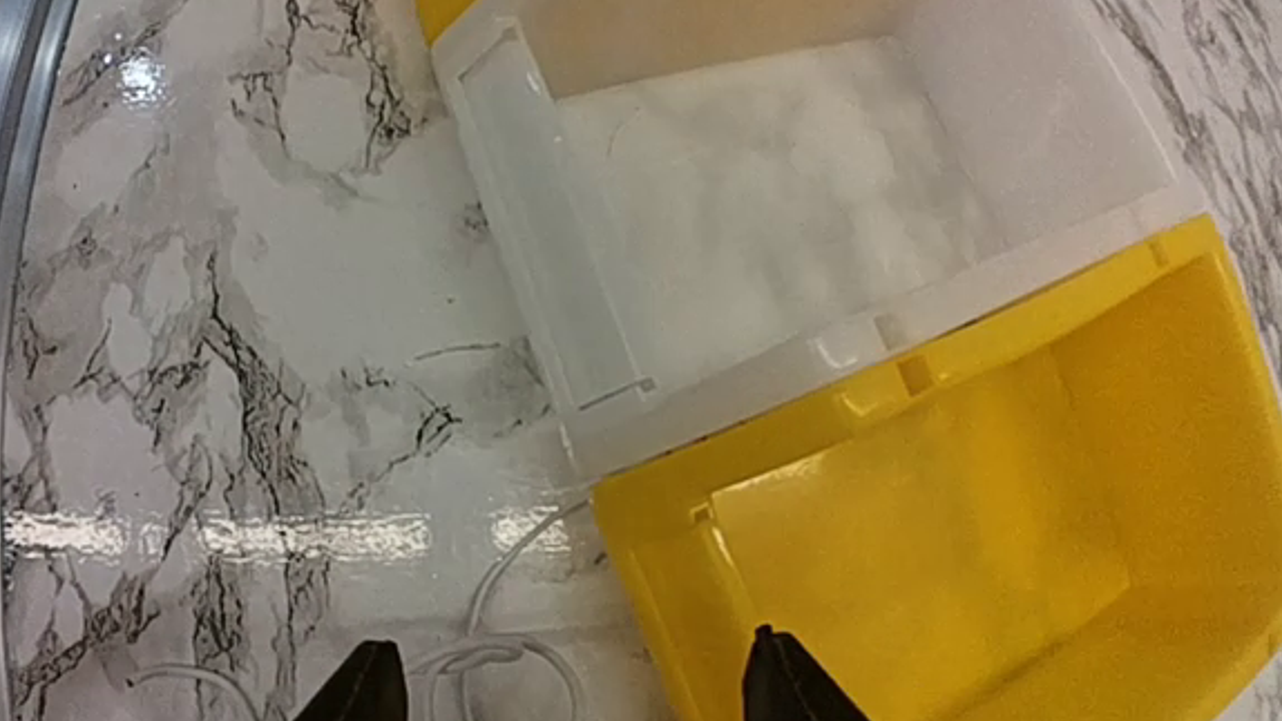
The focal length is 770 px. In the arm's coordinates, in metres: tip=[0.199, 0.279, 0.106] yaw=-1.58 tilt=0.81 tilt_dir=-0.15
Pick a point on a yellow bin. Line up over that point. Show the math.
Yellow bin: at (1024, 530)
Spot straight below the gripper: (520, 619)
Offset right in the image ≈ 0.156 m
Offset up in the image ≈ 0.013 m
Image right, in the arm's axes = (cos(yaw), sin(yaw)) = (cos(-1.58), sin(-1.58)) = (-0.009, -1.000)
Image up, in the arm's axes = (-sin(yaw), cos(yaw)) = (1.000, -0.009)
Move = offset right · image right + offset up · image up = 0.156 · (-0.009, -1.000) + 0.013 · (1.000, -0.009) = (0.012, -0.156) m
Goal = tip + move = (0.199, 0.279) + (0.012, -0.156) = (0.211, 0.123) m
Distance to move = √(0.012² + (-0.156)²) = 0.156 m
Lined up before moving (within 0.02 m)? 0.156 ≥ 0.02, so no
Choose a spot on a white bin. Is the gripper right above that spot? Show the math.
White bin: at (791, 126)
Spot straight below the gripper: (520, 619)
Offset right in the image ≈ 0.086 m
Offset up in the image ≈ 0.147 m
Image right, in the arm's axes = (cos(yaw), sin(yaw)) = (cos(-1.58), sin(-1.58)) = (-0.009, -1.000)
Image up, in the arm's axes = (-sin(yaw), cos(yaw)) = (1.000, -0.009)
Move = offset right · image right + offset up · image up = 0.086 · (-0.009, -1.000) + 0.147 · (1.000, -0.009) = (0.146, -0.087) m
Goal = tip + move = (0.199, 0.279) + (0.146, -0.087) = (0.345, 0.192) m
Distance to move = √(0.146² + (-0.087)²) = 0.170 m
Lined up (within 0.02 m)? 0.170 ≥ 0.02, so no
